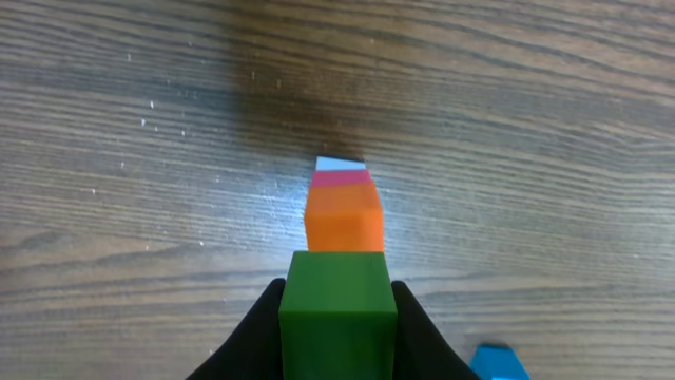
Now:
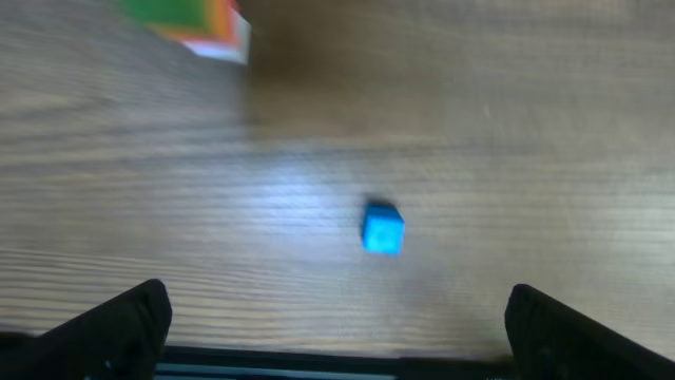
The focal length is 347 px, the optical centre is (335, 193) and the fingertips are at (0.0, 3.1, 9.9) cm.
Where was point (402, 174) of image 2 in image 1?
[523, 316]
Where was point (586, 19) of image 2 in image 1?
out of view
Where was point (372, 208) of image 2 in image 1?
[484, 349]
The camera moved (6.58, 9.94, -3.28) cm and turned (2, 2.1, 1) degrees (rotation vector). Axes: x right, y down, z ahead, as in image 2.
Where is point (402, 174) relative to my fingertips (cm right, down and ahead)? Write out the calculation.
Match in image 1: (523, 316)
Lens distortion: small
Corrected for the turn = (523, 316) rotated by (-2, -2.1, -1) degrees = (511, 324)
Shift in y = 324 − 174 = 150 px
Pixels from centre = 324 − 193 = 131 px
Depth = (focal length × move down − pixels from centre × move ahead) / shift = (347 × 9.94 − 131 × (-3.28)) / 150 = (3449.18 − (-429.68)) / 150 = 3878.86 / 150 = 25.9 cm
Right of the camera = (x − centre x) × depth / focal length = (402 − 335) × 25.9 / 347 = 5.0 cm
Down from the camera = (y − centre y) × depth / focal length = (174 − 193) × 25.9 / 347 = -1.4 cm
From the fingertips = (right, down, depth) − fingertips = (5.0, -1.4, 25.9) − (0.0, 3.1, 9.9) = (5.0, -4.5, 16.0) cm
Between the fingers? no
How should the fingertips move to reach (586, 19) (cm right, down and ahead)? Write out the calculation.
Match in image 1: out of view, so can't triangulate
Depth by eye ≈ 23.1 cm
Right of the camera ≈ 16.9 cm
Down from the camera ≈ -11.7 cm
From the fingertips = (right, down, depth) − fingertips = (16.9, -11.7, 23.1) − (0.0, 3.1, 9.9) = (16.9, -14.8, 13.2) cm
Between the fingers? no
